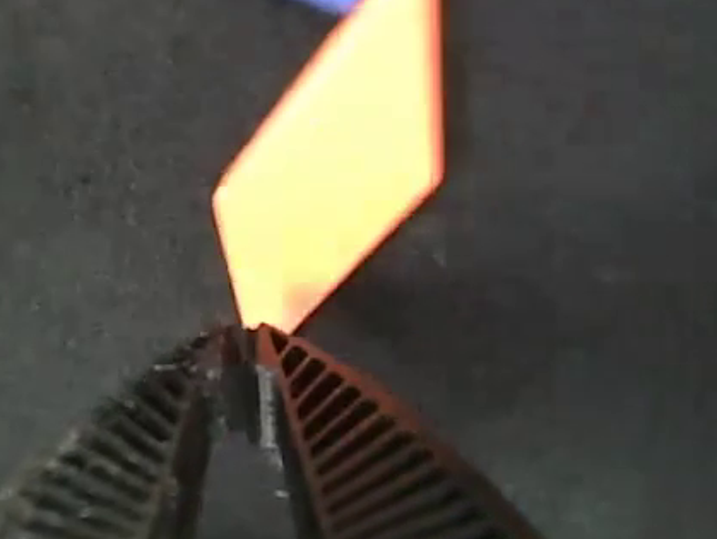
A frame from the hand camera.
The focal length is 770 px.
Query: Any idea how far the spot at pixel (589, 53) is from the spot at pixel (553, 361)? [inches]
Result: about 2.2 in
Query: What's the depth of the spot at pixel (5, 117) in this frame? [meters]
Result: about 0.121 m
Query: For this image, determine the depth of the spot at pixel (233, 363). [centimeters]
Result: about 12.1 cm
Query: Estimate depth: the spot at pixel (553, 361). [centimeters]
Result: about 14.5 cm
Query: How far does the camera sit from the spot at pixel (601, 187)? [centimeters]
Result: about 12.6 cm
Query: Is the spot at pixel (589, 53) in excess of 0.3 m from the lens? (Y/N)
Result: N
